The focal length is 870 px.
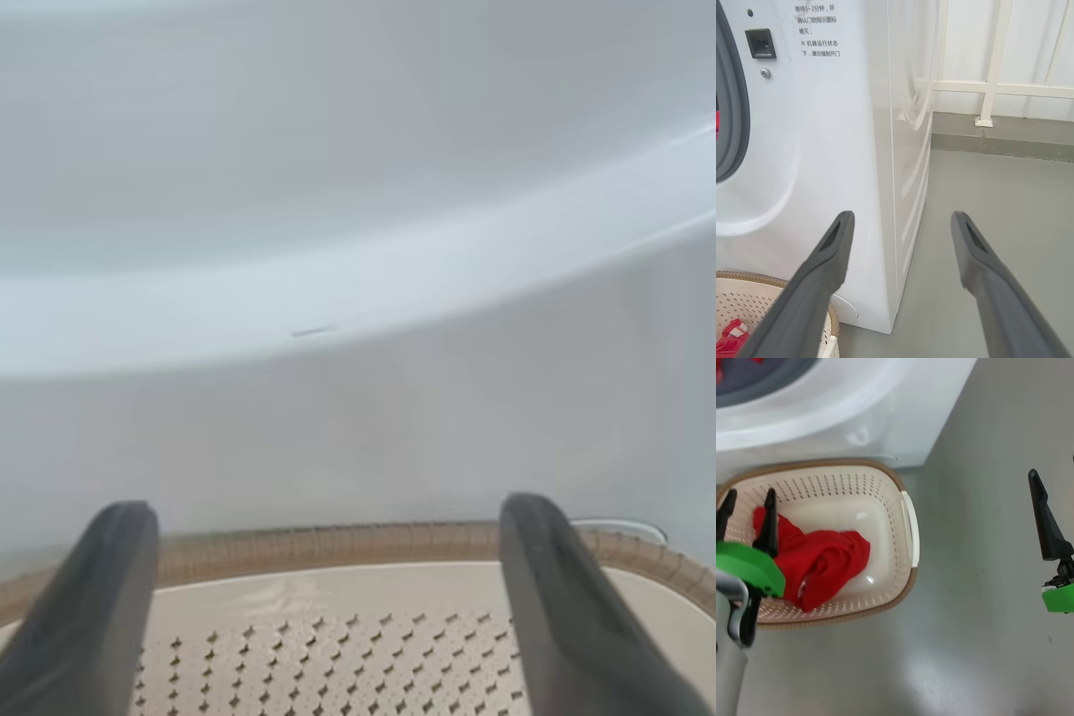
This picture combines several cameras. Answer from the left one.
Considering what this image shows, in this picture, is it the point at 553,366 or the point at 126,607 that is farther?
the point at 553,366

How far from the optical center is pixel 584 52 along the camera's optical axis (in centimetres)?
17.0

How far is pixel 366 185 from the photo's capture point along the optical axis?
0.606 ft

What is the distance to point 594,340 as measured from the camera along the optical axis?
0.223m

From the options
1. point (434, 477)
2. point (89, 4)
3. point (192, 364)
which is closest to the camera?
point (89, 4)

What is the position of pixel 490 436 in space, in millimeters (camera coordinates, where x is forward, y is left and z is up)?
(252, -38, -24)

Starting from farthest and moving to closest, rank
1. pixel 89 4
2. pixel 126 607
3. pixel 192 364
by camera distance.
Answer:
pixel 192 364 > pixel 89 4 > pixel 126 607

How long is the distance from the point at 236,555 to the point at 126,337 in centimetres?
10.3

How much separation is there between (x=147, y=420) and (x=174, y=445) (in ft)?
0.047

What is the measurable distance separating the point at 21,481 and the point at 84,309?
0.066 meters

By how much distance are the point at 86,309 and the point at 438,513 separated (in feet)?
0.466

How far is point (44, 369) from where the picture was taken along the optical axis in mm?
191

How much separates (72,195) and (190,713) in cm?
23.1

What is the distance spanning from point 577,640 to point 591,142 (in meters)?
0.127

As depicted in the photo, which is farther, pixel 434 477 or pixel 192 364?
pixel 434 477

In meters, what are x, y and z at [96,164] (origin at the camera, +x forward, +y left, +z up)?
(0.171, 0.051, 0.037)

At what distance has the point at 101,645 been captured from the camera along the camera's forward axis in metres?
0.081

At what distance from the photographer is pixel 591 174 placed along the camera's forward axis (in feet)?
0.600

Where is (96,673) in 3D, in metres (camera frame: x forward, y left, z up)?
(0.080, 0.025, -0.030)

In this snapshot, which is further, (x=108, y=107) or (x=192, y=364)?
(x=192, y=364)

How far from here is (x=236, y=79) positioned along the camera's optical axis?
0.536ft

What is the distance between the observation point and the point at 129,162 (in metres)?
0.172

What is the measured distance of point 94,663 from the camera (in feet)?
0.260
